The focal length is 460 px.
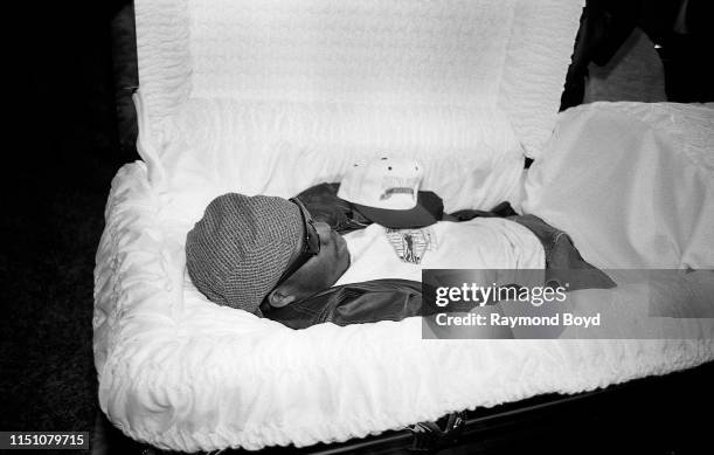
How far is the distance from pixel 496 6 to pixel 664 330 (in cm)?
80

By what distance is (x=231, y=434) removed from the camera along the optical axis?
591 mm

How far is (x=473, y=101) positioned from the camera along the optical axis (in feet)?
4.04

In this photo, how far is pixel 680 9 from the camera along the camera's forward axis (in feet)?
4.84

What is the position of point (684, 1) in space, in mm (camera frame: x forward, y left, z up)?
(1473, -1042, 718)

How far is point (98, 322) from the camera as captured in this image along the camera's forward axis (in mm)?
727

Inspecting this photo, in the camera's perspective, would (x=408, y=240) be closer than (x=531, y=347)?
No

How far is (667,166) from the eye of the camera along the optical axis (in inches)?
38.0

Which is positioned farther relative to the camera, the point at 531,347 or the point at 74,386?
the point at 74,386

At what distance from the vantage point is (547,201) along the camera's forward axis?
1.20 m

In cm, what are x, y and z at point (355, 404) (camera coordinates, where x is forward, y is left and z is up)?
(62, 0, -24)

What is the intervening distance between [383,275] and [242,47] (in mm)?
597

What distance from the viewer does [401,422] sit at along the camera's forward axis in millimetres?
637

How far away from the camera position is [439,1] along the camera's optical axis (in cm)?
106

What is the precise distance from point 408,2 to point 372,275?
0.62m

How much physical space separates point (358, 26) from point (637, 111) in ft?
2.19

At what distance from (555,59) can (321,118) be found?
580 millimetres

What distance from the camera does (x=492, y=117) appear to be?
123 cm

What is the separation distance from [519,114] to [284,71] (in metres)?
0.61

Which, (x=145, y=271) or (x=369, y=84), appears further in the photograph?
(x=369, y=84)

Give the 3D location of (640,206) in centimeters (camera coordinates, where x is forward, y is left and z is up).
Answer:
(101, -62, 5)
